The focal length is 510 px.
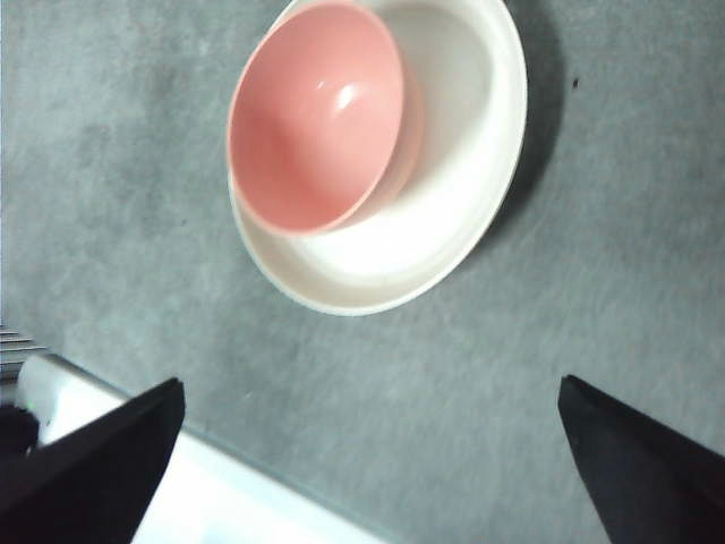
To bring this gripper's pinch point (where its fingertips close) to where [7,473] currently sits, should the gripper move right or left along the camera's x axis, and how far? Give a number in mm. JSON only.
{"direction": "left", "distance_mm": 59}

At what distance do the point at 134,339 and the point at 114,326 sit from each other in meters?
0.032

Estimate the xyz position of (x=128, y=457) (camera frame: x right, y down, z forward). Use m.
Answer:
(-0.047, 0.036, 0.100)

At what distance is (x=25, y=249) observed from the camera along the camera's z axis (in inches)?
21.88

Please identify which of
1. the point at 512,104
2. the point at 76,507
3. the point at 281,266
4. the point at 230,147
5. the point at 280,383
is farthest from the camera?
the point at 280,383

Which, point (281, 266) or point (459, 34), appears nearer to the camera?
point (459, 34)

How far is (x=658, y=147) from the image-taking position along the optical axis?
22.7 centimetres

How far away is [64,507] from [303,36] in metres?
0.263

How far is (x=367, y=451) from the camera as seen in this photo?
30.4cm

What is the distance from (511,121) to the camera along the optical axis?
247 millimetres

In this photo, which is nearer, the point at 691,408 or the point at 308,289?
the point at 691,408

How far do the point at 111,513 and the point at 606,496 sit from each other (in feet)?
0.313

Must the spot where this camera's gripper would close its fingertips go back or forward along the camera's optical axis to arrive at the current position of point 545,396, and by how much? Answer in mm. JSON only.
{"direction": "forward", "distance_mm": 125}

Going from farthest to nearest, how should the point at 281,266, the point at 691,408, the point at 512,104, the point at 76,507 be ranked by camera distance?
the point at 281,266, the point at 512,104, the point at 691,408, the point at 76,507

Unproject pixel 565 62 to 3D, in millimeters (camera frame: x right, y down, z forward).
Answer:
(95, -101, 250)

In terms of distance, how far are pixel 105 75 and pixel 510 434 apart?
0.471m

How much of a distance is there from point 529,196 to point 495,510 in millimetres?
160

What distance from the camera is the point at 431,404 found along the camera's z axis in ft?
0.927

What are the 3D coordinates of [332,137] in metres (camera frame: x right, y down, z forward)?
(-0.025, -0.084, 0.322)

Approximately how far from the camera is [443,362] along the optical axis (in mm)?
280

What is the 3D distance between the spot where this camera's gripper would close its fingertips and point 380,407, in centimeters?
18.5

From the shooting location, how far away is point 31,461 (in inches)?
3.31

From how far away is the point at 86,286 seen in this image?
48.4cm

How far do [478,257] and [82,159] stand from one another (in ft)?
1.373

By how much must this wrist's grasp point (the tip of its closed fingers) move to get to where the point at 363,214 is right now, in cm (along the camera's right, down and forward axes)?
(-0.5, -5.8, 13.9)

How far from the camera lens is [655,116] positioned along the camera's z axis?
22.8cm

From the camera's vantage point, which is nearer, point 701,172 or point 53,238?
point 701,172
